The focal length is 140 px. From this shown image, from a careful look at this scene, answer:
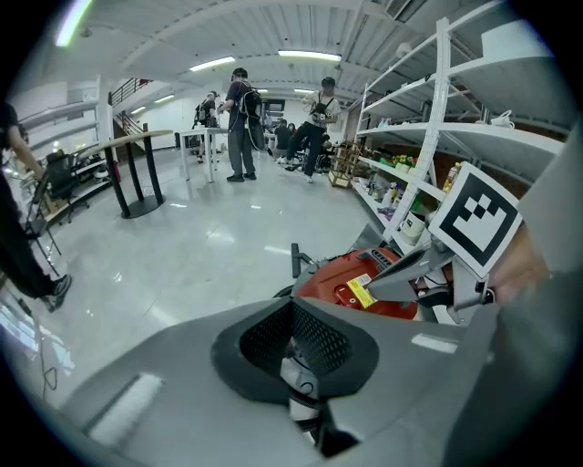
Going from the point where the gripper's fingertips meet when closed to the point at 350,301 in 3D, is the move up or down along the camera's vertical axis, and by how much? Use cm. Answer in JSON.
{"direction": "down", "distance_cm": 6.5}

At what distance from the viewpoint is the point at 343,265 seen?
0.281 metres

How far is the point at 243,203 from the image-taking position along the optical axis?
135.3 centimetres

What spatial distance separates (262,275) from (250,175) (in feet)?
5.854

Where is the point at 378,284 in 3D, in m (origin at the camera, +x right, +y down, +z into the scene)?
(0.111, 0.066, 0.152)

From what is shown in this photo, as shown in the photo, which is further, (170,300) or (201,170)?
(201,170)

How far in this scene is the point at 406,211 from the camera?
2.696 ft

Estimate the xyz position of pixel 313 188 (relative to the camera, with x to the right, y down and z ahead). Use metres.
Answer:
(0.350, -0.675, 2.056)

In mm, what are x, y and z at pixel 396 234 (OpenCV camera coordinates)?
(802, 22, 898)

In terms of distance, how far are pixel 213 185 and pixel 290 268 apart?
1.631 metres

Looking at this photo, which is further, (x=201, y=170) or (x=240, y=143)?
(x=201, y=170)

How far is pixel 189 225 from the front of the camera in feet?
3.149

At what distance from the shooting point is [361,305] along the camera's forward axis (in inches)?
7.97

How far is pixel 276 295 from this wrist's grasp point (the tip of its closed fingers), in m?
0.569

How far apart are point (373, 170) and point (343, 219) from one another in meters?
1.500

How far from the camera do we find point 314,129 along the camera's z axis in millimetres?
1872

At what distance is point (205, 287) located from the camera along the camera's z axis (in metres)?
0.602

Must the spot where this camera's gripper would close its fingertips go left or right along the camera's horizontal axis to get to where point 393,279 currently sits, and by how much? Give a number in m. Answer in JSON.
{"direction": "right", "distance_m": 0.109}

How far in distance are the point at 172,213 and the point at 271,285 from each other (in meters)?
1.161

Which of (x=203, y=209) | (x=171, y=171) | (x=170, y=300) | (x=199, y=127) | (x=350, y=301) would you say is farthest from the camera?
(x=171, y=171)

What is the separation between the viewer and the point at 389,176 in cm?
169.4

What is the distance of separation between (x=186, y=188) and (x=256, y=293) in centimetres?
178.7

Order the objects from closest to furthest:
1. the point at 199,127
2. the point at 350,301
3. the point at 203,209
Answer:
1. the point at 350,301
2. the point at 203,209
3. the point at 199,127

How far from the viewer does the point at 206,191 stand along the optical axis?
1.521m

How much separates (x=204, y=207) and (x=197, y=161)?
2.929m

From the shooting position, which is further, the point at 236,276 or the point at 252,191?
the point at 252,191

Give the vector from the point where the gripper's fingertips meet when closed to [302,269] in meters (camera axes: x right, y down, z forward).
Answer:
(0.059, 0.161, 0.656)
